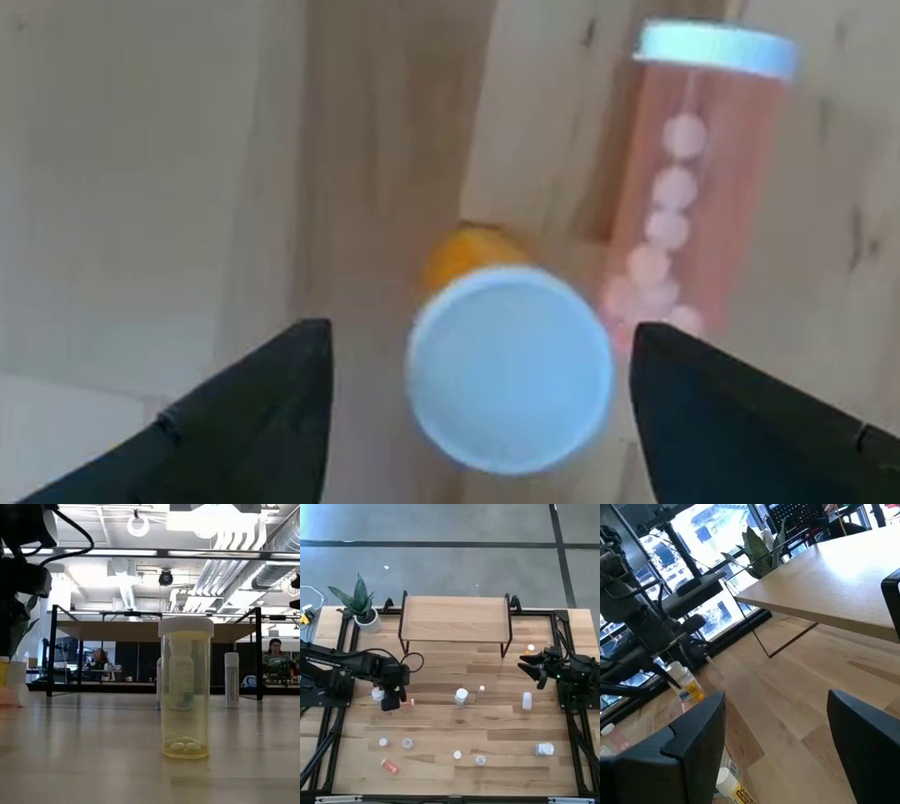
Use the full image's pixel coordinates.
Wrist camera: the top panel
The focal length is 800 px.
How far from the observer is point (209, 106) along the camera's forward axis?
15.9 centimetres

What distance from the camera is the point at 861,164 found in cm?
16.4

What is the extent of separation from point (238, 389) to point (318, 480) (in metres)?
0.020

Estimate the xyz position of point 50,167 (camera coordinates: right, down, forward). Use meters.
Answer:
(-0.081, -0.017, 0.160)

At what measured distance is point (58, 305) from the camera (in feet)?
0.540

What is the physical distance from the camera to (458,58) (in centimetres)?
15.8

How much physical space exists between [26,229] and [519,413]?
112mm

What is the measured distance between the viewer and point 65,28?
0.509 feet

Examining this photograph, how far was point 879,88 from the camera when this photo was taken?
6.36 inches

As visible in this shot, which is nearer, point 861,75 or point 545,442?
point 545,442

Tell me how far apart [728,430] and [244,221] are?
0.360ft

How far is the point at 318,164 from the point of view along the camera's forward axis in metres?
0.161

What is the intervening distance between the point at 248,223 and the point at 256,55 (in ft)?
0.111

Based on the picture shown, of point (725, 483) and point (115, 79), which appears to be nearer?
point (725, 483)

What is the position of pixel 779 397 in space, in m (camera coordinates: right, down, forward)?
(0.034, 0.015, 0.084)

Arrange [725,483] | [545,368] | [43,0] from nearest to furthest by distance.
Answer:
1. [725,483]
2. [545,368]
3. [43,0]

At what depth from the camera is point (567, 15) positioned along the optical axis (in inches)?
6.21
